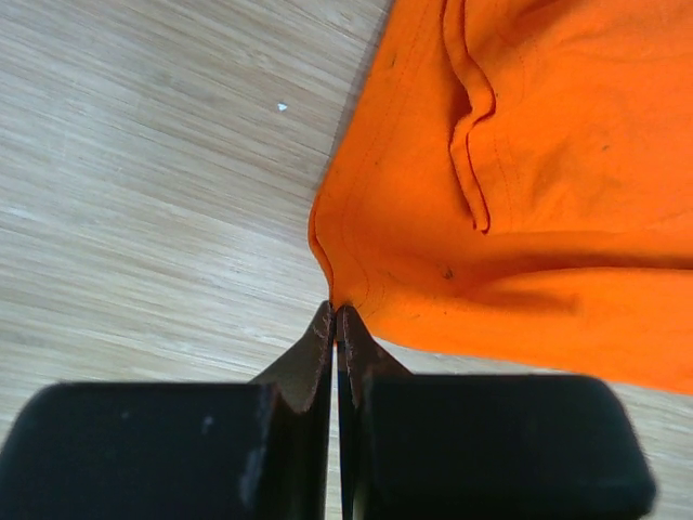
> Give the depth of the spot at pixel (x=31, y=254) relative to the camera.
Approximately 183 mm.
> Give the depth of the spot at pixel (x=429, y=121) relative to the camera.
Approximately 186 mm.
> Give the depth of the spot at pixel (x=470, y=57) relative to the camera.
Approximately 174 mm.
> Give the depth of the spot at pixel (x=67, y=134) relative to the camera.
Approximately 167 mm.
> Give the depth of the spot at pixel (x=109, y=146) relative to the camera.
Approximately 171 mm.
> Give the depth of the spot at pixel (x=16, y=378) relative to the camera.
Approximately 207 mm.
